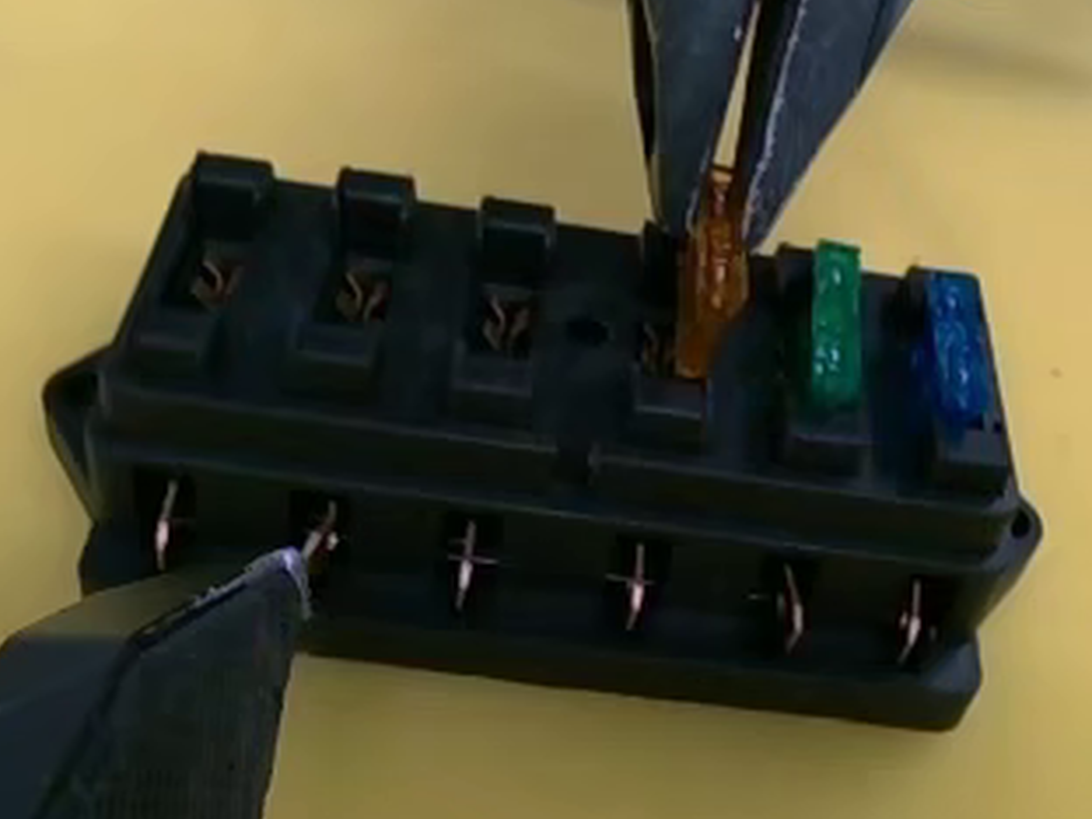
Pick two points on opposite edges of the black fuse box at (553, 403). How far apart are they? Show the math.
Real size ≈ 4.9 cm
Edges: (504, 675), (585, 227)
Size in pixels = √((585 - 504)² + (675 - 227)²) = 455 px
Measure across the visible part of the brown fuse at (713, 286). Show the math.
Real size ≈ 2.1 cm
Edges: (708, 373), (721, 171)
Size in pixels = √((721 - 708)² + (373 - 171)²) = 202 px
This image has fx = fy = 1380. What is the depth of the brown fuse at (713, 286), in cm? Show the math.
Distance from the camera = focal length × real size / size in pixels = 1380 × 2.1 / 202 = 14.3 cm
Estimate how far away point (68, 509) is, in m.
0.15
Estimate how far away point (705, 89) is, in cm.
13.3
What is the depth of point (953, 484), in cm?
13.7
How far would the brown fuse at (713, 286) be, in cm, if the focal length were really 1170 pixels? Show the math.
Distance from the camera = focal length × real size / size in pixels = 1170 × 2.1 / 202 = 12.2 cm
